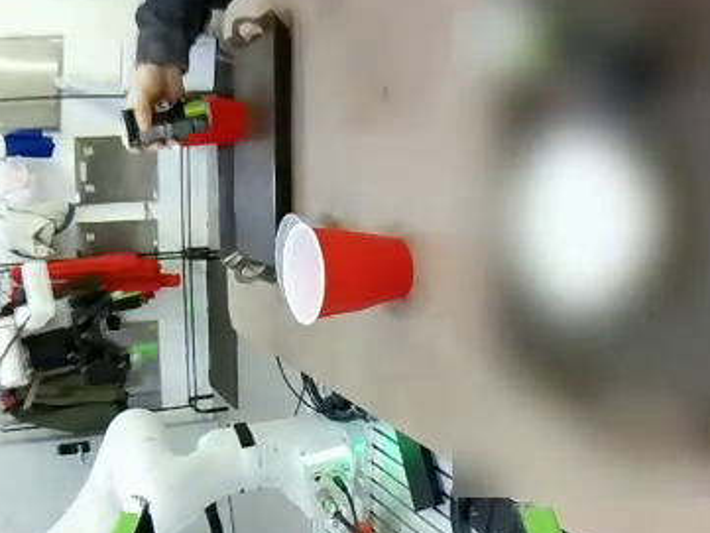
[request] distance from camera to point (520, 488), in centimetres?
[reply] 56.1
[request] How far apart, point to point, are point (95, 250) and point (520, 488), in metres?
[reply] 4.215
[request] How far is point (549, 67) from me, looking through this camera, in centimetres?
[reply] 50.8
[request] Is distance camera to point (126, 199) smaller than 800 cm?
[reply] Yes.
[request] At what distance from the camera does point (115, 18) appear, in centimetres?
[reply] 429.8
